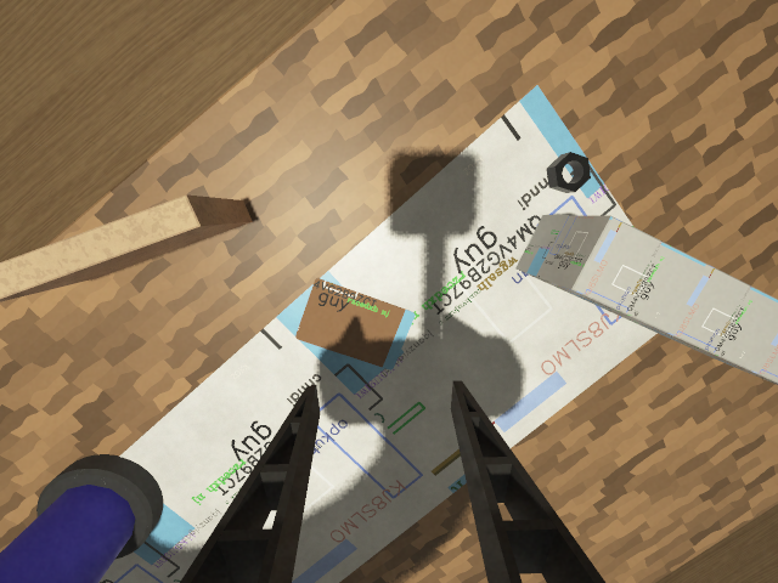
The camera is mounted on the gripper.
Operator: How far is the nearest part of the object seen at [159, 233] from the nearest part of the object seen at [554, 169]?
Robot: 0.23 metres
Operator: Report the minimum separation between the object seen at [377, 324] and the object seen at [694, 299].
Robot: 0.09 metres
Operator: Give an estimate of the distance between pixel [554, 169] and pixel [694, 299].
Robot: 0.12 metres
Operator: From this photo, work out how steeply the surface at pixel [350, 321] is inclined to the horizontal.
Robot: 0°
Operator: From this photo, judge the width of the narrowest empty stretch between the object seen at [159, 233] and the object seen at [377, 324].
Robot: 0.06 metres
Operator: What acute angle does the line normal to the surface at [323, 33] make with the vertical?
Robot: 0°
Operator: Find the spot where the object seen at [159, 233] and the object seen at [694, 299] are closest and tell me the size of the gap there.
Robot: 0.21 metres
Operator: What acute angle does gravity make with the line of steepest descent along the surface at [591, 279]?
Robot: 90°
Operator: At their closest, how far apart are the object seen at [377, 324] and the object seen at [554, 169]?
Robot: 0.15 metres
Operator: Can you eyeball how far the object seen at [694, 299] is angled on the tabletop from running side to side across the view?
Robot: 24°
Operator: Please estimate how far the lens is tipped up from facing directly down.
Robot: 13°
